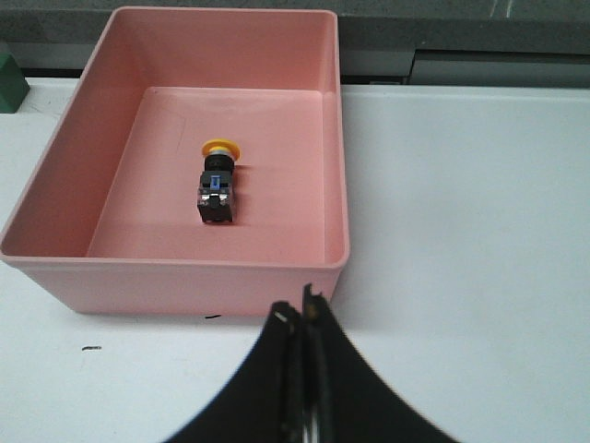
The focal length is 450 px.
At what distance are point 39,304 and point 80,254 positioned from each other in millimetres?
52

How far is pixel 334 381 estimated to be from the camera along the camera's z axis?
2.97 inches

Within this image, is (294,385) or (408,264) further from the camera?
(408,264)

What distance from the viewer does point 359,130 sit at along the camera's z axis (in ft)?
1.71

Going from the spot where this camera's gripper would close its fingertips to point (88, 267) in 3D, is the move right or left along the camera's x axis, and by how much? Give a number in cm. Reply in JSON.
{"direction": "left", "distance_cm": 13.9}

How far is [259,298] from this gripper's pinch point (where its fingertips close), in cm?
23.3

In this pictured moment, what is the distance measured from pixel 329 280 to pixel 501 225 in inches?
8.72

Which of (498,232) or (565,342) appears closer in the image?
(565,342)

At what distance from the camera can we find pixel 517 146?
0.51 metres

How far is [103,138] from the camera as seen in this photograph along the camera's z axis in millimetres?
449

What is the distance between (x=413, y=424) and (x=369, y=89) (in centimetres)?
53.8

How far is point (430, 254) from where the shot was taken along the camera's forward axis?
420 millimetres

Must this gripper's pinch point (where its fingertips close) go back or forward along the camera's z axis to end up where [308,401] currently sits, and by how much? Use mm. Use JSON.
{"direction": "back", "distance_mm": 24}

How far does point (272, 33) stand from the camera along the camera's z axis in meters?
0.49

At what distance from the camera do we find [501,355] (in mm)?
362

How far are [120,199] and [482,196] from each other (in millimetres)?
364

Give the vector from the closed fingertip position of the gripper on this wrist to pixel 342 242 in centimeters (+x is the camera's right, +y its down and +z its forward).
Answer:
(3.2, -1.0, 19.8)

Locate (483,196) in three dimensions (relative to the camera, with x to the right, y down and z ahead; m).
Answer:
(0.194, -0.015, 0.462)

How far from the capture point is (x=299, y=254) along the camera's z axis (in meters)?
0.41

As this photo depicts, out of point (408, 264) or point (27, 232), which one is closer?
point (27, 232)

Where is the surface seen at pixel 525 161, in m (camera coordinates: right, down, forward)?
(0.250, -0.052, 0.491)

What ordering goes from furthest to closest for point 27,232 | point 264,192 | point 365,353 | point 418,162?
point 418,162, point 264,192, point 365,353, point 27,232

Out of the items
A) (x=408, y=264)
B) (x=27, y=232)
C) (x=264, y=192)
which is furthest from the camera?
(x=264, y=192)

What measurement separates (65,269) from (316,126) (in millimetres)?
309

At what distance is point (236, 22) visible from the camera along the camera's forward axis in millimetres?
486

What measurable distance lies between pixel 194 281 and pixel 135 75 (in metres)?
0.31

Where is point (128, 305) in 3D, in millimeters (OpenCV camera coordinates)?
(-130, 75, 362)
